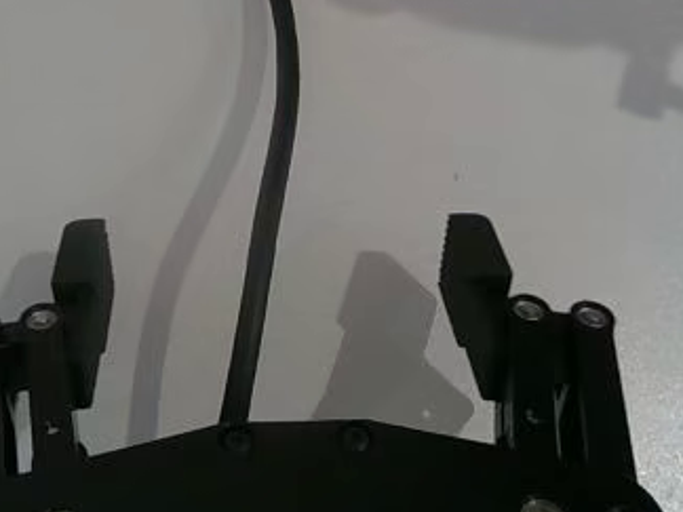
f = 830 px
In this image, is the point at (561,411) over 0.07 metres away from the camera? yes
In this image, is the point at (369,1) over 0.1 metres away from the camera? yes
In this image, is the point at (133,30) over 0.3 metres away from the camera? no
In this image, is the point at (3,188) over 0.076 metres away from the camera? yes
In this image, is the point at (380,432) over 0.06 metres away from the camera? yes
